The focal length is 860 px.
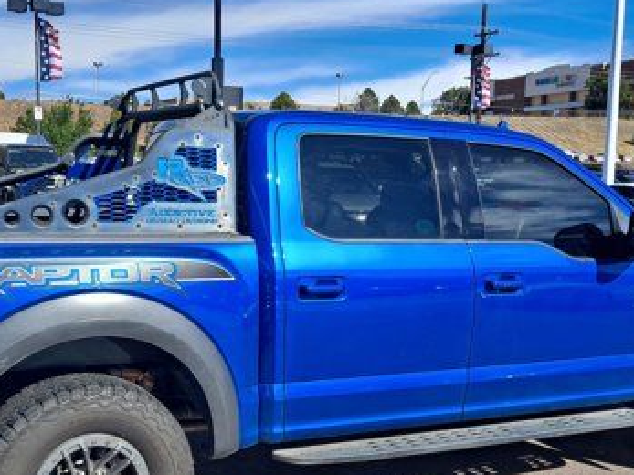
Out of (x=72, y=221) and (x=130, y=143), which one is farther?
(x=130, y=143)

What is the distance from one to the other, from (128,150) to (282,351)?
6.03ft

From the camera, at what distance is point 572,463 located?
517cm

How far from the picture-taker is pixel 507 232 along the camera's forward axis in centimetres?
429

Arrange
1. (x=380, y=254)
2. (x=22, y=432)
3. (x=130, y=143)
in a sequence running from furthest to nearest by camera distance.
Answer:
(x=130, y=143)
(x=380, y=254)
(x=22, y=432)

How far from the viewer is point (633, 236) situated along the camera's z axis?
4.39 meters

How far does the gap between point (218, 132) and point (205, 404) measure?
1.18 meters

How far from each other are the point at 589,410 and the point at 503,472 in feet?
2.09

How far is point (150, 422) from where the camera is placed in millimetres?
3370

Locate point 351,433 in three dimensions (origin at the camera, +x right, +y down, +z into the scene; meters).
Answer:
(0.16, 0.90, 3.94)

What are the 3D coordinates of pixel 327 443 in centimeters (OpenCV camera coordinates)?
(5, 93, 390)

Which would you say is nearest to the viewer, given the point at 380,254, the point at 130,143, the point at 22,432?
the point at 22,432

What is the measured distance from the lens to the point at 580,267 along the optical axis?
437 cm

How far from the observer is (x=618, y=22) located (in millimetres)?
16420

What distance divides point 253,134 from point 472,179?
1.13 m

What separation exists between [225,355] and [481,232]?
143cm

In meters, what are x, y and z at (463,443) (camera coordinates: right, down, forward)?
(0.68, 0.96, 4.04)

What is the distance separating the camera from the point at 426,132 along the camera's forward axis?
13.8ft

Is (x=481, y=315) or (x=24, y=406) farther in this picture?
(x=481, y=315)

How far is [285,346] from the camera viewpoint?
143 inches

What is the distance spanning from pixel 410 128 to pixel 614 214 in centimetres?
124

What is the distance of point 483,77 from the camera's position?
98.9 feet

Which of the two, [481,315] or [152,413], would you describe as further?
[481,315]
